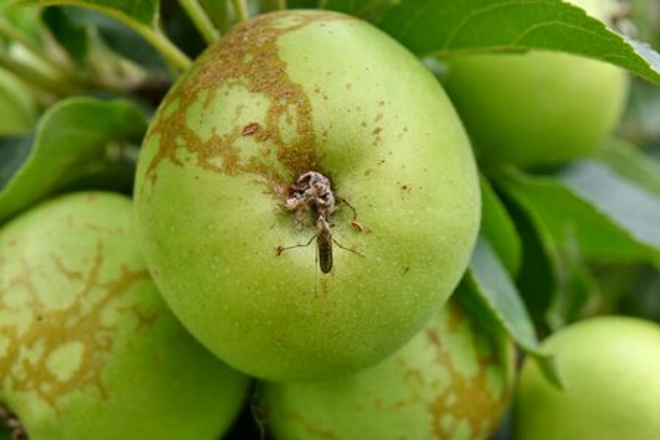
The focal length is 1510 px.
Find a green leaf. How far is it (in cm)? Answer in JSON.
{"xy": [506, 304], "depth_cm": 28.1}
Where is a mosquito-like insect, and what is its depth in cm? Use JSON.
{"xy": [323, 209], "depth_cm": 22.2}
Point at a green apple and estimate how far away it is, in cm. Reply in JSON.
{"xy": [255, 172], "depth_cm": 22.5}
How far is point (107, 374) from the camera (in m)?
0.253
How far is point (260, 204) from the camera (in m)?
0.224
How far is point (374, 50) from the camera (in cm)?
24.0
